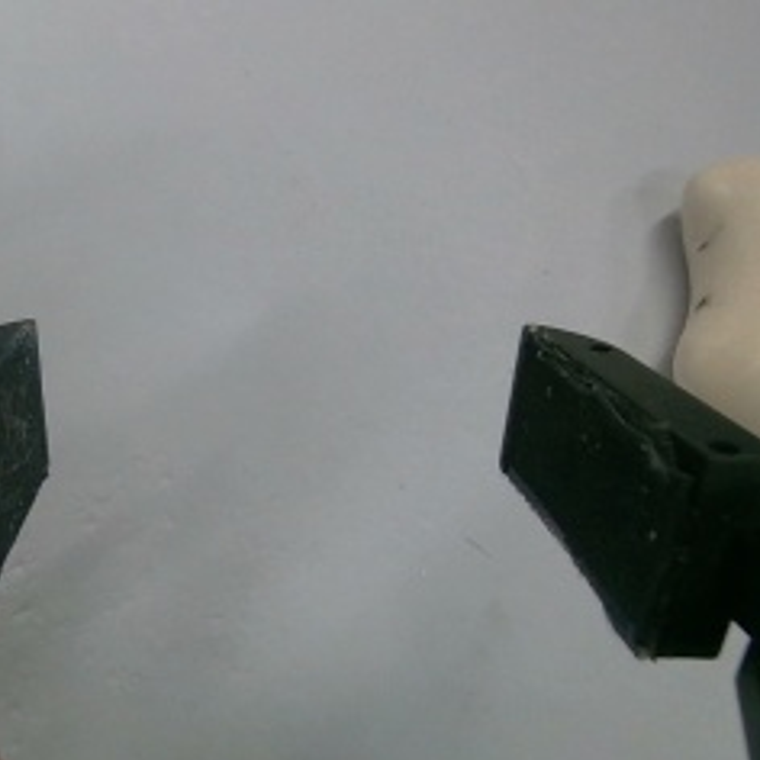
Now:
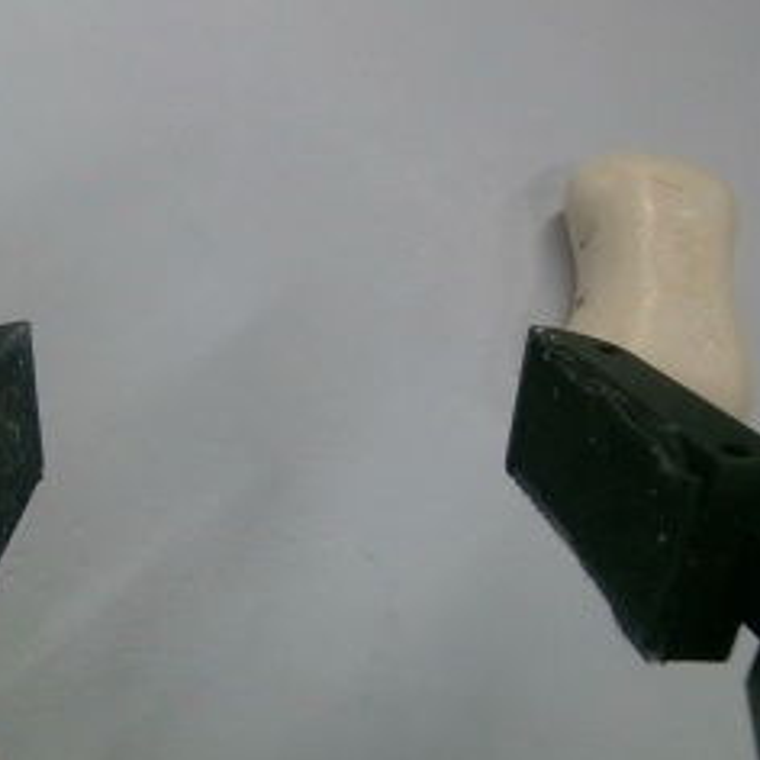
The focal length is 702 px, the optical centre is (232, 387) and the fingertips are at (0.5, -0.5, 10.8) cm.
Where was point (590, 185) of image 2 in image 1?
[715, 187]
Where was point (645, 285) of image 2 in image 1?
out of view
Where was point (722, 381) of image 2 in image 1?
out of view
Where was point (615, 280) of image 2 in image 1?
[747, 282]
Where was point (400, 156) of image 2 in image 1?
[509, 139]
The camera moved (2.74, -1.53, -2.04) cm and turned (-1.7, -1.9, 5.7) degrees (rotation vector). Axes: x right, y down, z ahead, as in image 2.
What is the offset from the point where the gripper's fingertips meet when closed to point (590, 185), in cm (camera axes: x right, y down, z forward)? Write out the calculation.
Same point in image 1: (715, 187)
Lens distortion: small
Corrected for the turn = (715, 187) rotated by (1.7, 1.9, -5.7) degrees = (731, 109)
Shift in x = 731 - 590 = 141 px
Pixels from centre = 731 - 232 = 499 px
Depth = (focal length * move right - pixels from centre * move ahead) / shift = (702 * 2.74 - 499 * (-2.04)) / 141 = (1923.48 - (-1017.96)) / 141 = 2941.44 / 141 = 20.9 cm
Right of the camera ~ 10.8 cm
Down from the camera ~ -6.1 cm
From the fingertips = (right, down, depth) - fingertips = (10.8, -6.1, 20.9) - (0.5, -0.5, 10.8) = (10.3, -5.6, 10.1) cm
Between the fingers? no
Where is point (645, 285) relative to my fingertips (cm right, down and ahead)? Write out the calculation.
Same point in image 1: out of view, so can't triangulate
Depth by eye ~ 18.6 cm
Right of the camera ~ 11.1 cm
Down from the camera ~ -2.7 cm
From the fingertips = (right, down, depth) - fingertips = (11.1, -2.7, 18.6) - (0.5, -0.5, 10.8) = (10.6, -2.2, 7.8) cm
Between the fingers? no
